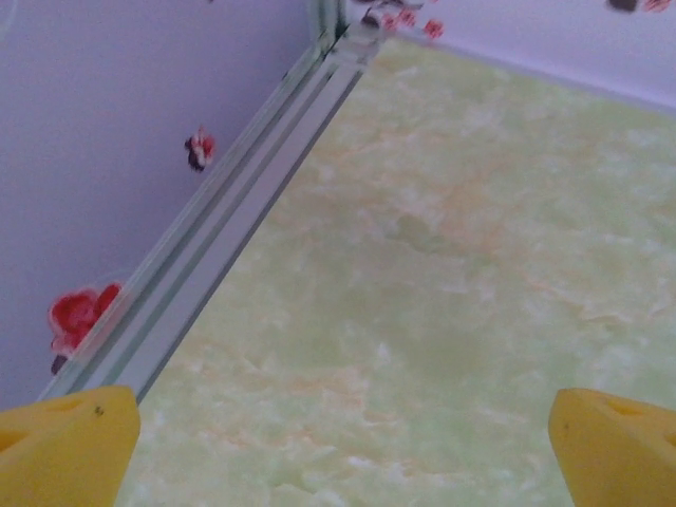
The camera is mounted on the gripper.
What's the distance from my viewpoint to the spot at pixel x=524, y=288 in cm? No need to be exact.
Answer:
approximately 30 cm
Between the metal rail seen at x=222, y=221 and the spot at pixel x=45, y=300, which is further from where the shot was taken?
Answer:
the metal rail seen at x=222, y=221
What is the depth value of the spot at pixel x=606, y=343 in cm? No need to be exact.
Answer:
approximately 28 cm
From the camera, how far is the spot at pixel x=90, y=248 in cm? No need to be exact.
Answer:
approximately 31 cm
